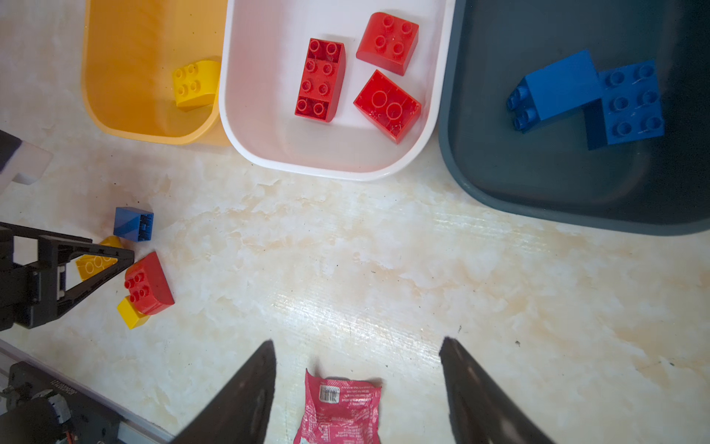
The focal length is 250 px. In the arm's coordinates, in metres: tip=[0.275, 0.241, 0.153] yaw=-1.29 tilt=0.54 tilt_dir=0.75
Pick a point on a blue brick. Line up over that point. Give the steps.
Blue brick: pixel (625, 117)
Going straight down, the gripper lands at: (395, 271)
Gap right in the picture ≈ 0.158 m
Gap up in the picture ≈ 0.111 m
Picture right, in the arm's axes = (cos(yaw), sin(yaw)) = (cos(-1.29), sin(-1.29)) = (0.277, -0.961)
Picture up, in the arm's axes = (-sin(yaw), cos(yaw)) = (0.961, 0.277)
Move = gap right × picture right + gap up × picture up = 0.158 × (0.277, -0.961) + 0.111 × (0.961, 0.277) = (0.150, -0.121) m
New position = tip + move = (0.275, 0.241) + (0.150, -0.121) = (0.425, 0.120) m
Length of the move = √(0.150² + (-0.121)²) = 0.193 m
Already lined up (within 0.02 m)? 0.193 ≥ 0.02, so no
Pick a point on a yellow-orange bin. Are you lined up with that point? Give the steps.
Yellow-orange bin: pixel (144, 37)
Going straight down, the gripper lands at: (395, 271)
Gap right in the picture ≈ -0.265 m
Gap up in the picture ≈ 0.227 m
Picture right, in the arm's axes = (cos(yaw), sin(yaw)) = (cos(-1.29), sin(-1.29)) = (0.277, -0.961)
Picture up, in the arm's axes = (-sin(yaw), cos(yaw)) = (0.961, 0.277)
Move = gap right × picture right + gap up × picture up = -0.265 × (0.277, -0.961) + 0.227 × (0.961, 0.277) = (0.145, 0.318) m
New position = tip + move = (0.275, 0.241) + (0.145, 0.318) = (0.420, 0.559) m
Length of the move = √(0.145² + 0.318²) = 0.349 m
Lined up (within 0.02 m)? 0.349 ≥ 0.02, so no
